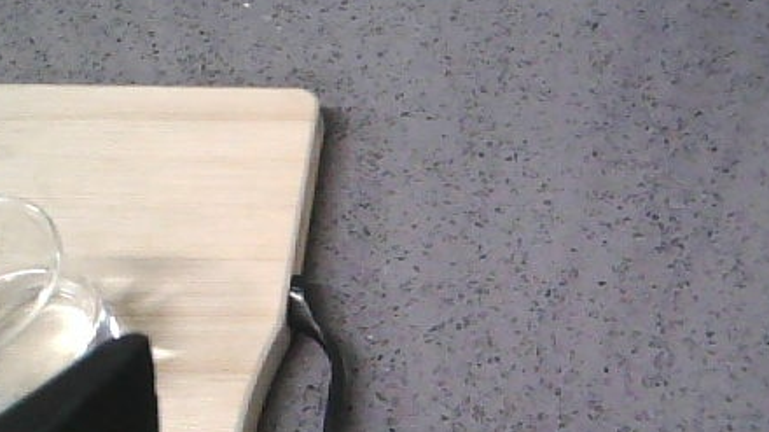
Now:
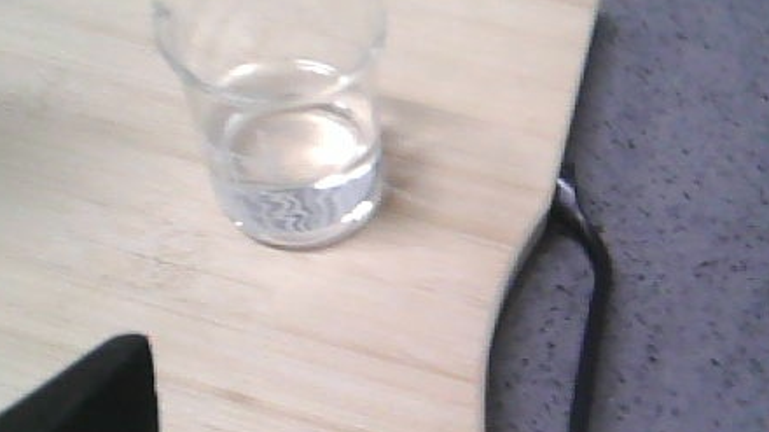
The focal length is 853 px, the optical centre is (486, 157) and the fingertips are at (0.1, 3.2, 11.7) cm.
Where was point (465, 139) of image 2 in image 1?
[201, 280]
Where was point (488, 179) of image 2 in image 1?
[224, 314]
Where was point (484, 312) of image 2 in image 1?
out of view
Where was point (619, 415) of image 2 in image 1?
out of view
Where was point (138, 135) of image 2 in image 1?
out of view
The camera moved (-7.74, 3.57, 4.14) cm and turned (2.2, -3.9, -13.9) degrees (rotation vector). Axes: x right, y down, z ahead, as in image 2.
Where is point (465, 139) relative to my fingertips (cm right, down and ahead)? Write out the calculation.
Same point in image 1: (201, 280)
Lens distortion: small
Without the rotation = (201, 280) rotated by (-2.2, 3.9, 13.9) degrees = (238, 246)
Disparity in x = 238 - 465 = -227 px
Pixels from centre = 238 - 486 = -248 px
Depth = (focal length × move right - pixels from centre × move ahead) / disparity = (853 × (-7.74) - (-248) × 4.14) / (-227) = (-6602.22 - (-1026.72)) / (-227) = -5575.5 / (-227) = 24.6 cm
Right of the camera = (x - centre x) × depth / focal length = (465 - 486) × 24.6 / 853 = -0.6 cm
Down from the camera = (y - centre y) × depth / focal length = (139 - 157) × 24.6 / 853 = -0.5 cm
Offset = (right, down, depth) - fingertips = (-0.6, -0.5, 24.6) - (0.1, 3.2, 11.7) = (-0.7, -3.7, 12.9) cm
Would the fingertips close on that exact spot? no
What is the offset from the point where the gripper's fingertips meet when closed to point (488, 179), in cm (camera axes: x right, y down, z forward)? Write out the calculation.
Same point in image 1: (224, 314)
Lens distortion: small
Without the rotation = (224, 314) rotated by (-2.2, 3.9, 13.9) degrees = (251, 284)
Disparity in x = 251 - 488 = -237 px
Pixels from centre = 251 - 486 = -235 px
Depth = (focal length × move right - pixels from centre × move ahead) / disparity = (853 × (-7.74) - (-235) × 4.14) / (-237) = (-6602.22 - (-972.9)) / (-237) = -5629.32 / (-237) = 23.8 cm
Right of the camera = (x - centre x) × depth / focal length = (488 - 486) × 23.8 / 853 = 0.1 cm
Down from the camera = (y - centre y) × depth / focal length = (179 - 157) × 23.8 / 853 = 0.6 cm
Offset = (right, down, depth) - fingertips = (0.1, 0.6, 23.8) - (0.1, 3.2, 11.7) = (0.0, -2.6, 12.1) cm
Would the fingertips close on that exact spot? no
